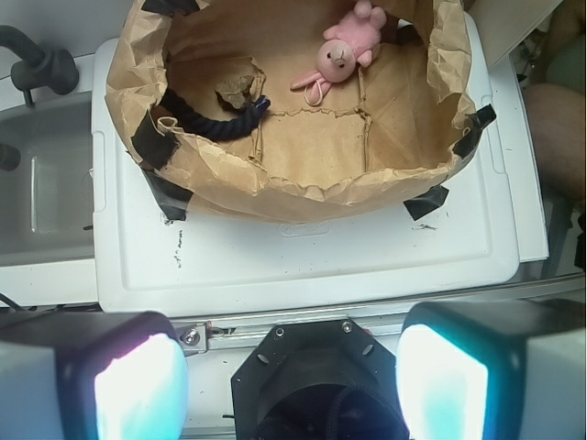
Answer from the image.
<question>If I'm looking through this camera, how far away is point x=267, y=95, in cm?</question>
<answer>About 29.7 centimeters from the camera.</answer>
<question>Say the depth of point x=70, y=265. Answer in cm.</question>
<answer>The camera is 30.4 centimeters from point x=70, y=265.</answer>
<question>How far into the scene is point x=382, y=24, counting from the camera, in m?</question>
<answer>The camera is 0.253 meters from point x=382, y=24.</answer>
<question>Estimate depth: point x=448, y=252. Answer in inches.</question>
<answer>11.2 inches, roughly.</answer>
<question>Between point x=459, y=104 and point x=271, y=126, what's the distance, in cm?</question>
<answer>Around 16.4 centimeters.</answer>
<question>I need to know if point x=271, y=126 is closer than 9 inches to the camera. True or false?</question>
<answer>false</answer>
